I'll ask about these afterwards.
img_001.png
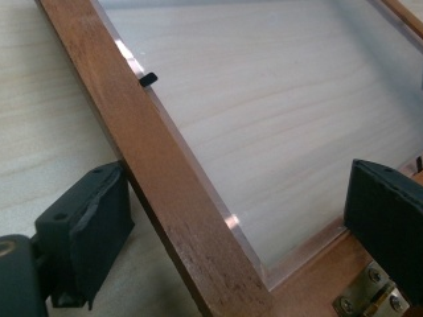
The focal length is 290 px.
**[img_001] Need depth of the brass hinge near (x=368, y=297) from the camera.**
around 0.080m

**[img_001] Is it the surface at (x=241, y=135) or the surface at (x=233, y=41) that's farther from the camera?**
the surface at (x=233, y=41)

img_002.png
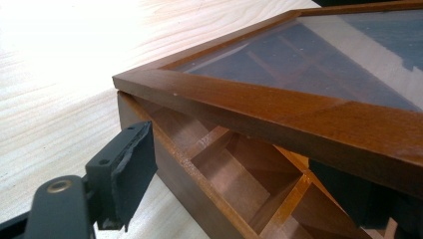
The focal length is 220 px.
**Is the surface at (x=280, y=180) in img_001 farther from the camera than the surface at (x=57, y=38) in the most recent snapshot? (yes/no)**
no

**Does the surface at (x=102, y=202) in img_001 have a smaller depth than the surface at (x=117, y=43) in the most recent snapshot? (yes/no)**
yes

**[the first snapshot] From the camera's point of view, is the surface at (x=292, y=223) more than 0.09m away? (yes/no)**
yes

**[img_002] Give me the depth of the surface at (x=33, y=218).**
around 0.052m

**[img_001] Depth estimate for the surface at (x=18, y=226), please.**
around 0.099m

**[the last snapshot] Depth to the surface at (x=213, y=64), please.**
around 0.179m

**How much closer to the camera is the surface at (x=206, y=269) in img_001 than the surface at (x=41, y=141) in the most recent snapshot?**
0.094m

